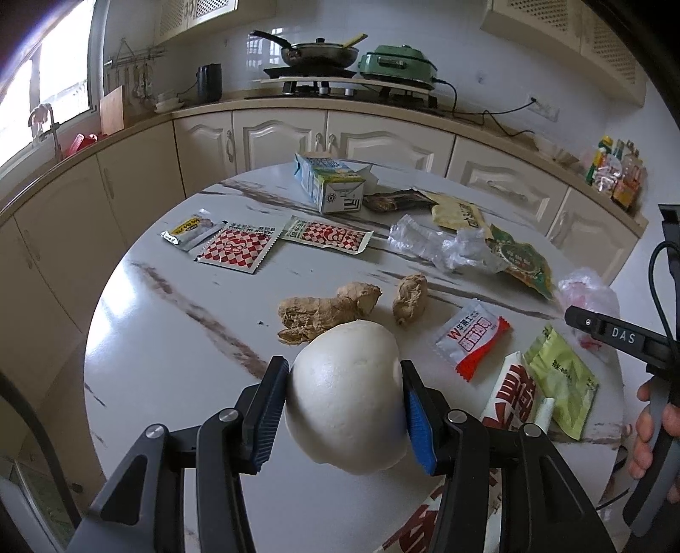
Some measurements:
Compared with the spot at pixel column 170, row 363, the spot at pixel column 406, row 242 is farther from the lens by 8.8 cm.
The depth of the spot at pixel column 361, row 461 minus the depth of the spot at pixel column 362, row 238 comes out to -18.3 cm.
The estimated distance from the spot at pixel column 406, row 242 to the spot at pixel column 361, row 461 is 20.2 cm.
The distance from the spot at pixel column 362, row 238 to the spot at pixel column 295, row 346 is 14.1 cm.
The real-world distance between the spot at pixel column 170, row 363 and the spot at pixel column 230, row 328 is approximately 5.3 cm.
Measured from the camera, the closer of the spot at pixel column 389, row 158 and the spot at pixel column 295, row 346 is the spot at pixel column 295, row 346.
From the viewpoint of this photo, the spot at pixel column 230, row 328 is 18.6 cm away.
